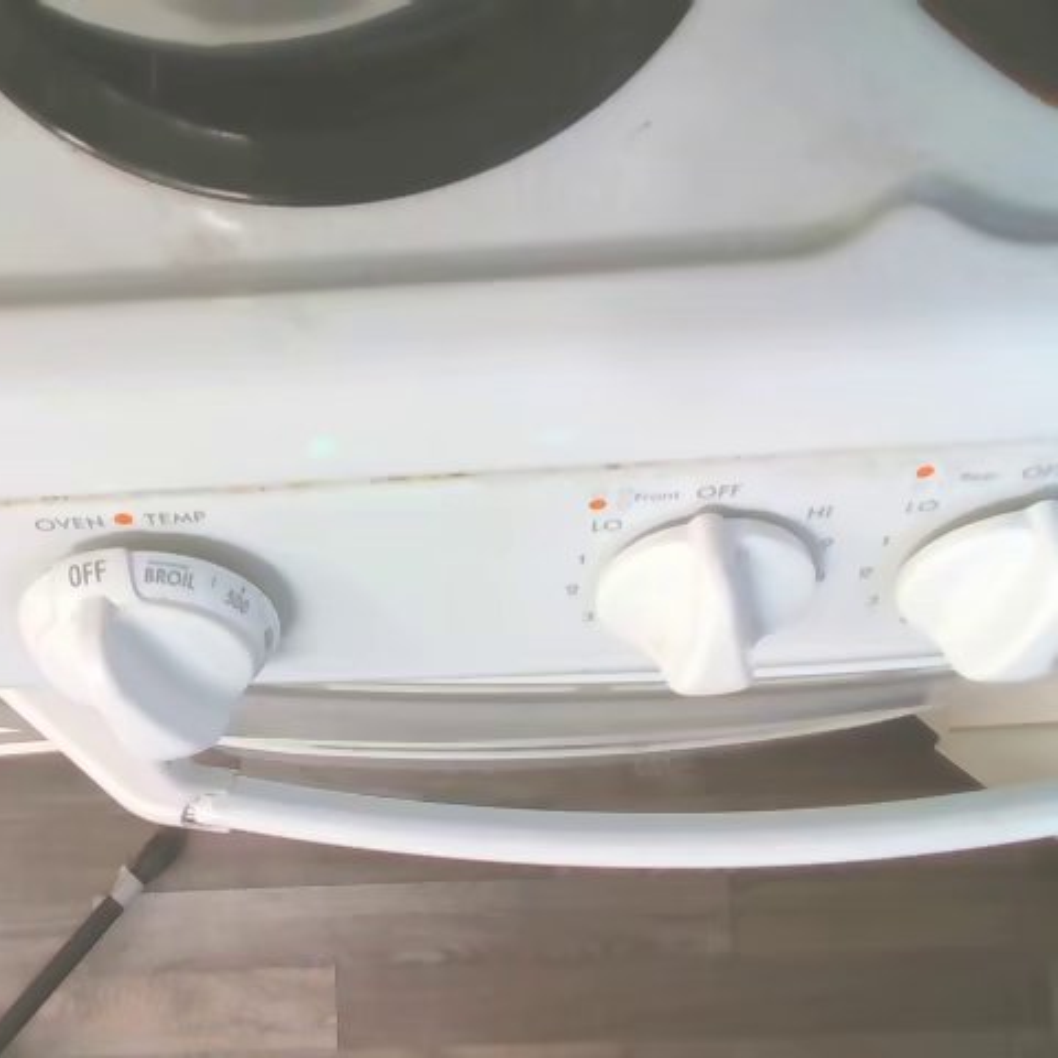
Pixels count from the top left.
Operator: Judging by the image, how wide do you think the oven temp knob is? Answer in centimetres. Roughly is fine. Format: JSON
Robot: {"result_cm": 6}
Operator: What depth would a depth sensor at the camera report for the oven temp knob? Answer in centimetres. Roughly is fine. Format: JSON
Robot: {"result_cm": 29}
